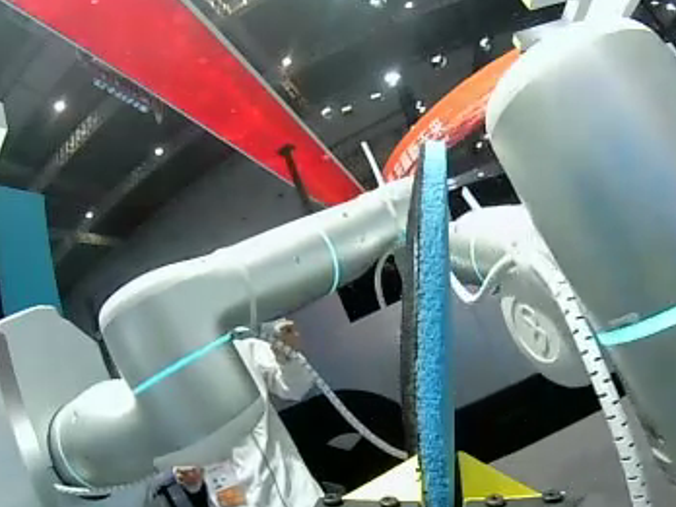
**how far away is point (216,239) from the camera in this shot**
6.97 m

**For this image, determine the depth of point (239,65).**
5.27 m

**depth check: point (323,51) vs point (162,74), which is farther**
Point (323,51)

**What's the 3D distance point (162,74) to point (239,65)?**
1.10 m

**From the viewpoint of this shot, is point (135,185) under 5 m away?**
Nope

**Give the 3D distance separating point (135,185) and point (216,239).**
1.82 m

**Depth comparison between point (177,33) and point (346,344): which is farther?**
Point (177,33)

